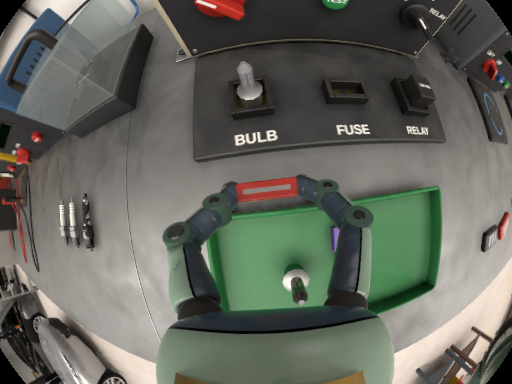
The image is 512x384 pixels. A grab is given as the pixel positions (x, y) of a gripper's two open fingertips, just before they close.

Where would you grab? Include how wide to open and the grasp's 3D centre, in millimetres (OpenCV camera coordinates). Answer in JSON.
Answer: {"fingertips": [[404, 75], [424, 124]], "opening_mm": 63, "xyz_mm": [179, -105, 127]}

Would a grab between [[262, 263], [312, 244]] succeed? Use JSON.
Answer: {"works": false, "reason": "misses"}

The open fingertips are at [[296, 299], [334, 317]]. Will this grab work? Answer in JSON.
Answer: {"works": false, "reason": "finger_hits_object"}

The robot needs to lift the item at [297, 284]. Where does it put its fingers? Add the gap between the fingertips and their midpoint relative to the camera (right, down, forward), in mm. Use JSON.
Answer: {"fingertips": [[276, 286], [315, 275]], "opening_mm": 32, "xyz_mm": [31, 70, 127]}

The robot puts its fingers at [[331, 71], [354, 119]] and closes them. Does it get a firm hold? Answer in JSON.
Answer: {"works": true}

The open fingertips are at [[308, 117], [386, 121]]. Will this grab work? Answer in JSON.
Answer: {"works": false, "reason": "misses"}

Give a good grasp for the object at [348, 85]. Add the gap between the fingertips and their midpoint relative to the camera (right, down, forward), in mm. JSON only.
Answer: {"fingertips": [[337, 75], [350, 114]], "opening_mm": 46, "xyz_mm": [84, -94, 142]}

